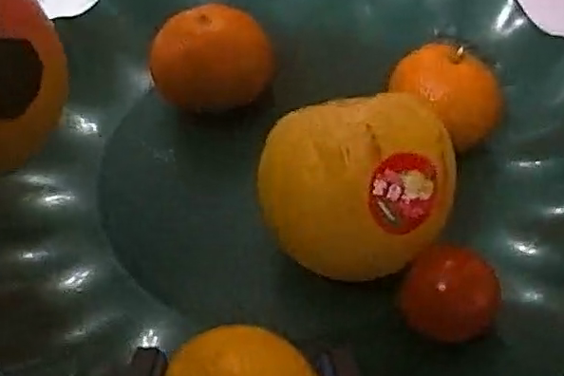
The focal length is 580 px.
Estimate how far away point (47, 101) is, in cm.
13.9
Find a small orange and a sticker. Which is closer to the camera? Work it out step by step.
Small orange: pixel (210, 54), depth ≈ 20.2 cm
Sticker: pixel (405, 182), depth ≈ 13.8 cm
Compare the depths: 13.8 < 20.2
Closer to the camera: sticker
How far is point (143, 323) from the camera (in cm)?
17.4
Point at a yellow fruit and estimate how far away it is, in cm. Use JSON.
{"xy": [358, 178], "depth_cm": 13.9}
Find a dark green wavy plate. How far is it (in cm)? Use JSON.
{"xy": [131, 238], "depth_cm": 19.6}
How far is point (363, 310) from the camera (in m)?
0.169
